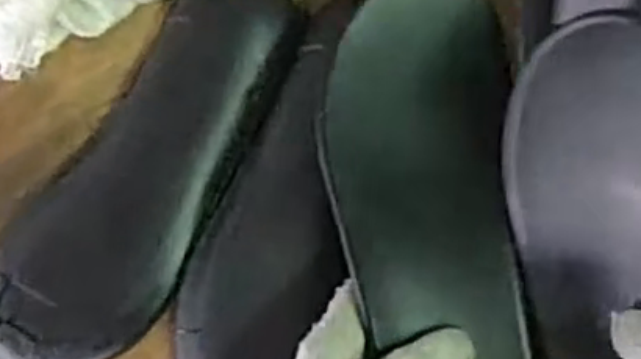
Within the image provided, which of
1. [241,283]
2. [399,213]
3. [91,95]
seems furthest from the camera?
[91,95]

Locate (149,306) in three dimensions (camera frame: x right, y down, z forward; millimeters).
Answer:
(-97, 73, 575)

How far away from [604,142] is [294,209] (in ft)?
0.63

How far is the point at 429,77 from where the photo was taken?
0.48 metres

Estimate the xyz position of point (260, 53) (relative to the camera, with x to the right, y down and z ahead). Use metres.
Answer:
(-0.033, -0.071, 0.576)

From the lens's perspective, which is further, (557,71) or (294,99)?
(294,99)

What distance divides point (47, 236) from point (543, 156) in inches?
11.95

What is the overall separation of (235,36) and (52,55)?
0.11m

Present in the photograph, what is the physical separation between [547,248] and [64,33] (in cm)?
31.0

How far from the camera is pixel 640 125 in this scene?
16.11 inches

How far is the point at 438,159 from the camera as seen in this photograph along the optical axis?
0.48 metres

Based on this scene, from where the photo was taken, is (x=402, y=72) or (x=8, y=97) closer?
(x=402, y=72)

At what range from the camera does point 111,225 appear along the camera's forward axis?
586 millimetres

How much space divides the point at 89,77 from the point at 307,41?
135 mm

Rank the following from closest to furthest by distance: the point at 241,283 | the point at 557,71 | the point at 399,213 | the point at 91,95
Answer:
1. the point at 557,71
2. the point at 399,213
3. the point at 241,283
4. the point at 91,95

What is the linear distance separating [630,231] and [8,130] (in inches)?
14.79

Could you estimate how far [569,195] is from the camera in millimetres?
439

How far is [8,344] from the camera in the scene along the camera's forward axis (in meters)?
0.59

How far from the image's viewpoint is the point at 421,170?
18.95 inches

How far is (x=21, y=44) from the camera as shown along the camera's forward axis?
0.57 meters

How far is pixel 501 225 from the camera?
0.48 meters

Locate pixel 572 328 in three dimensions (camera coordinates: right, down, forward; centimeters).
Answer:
(12.0, 7.1, 45.5)
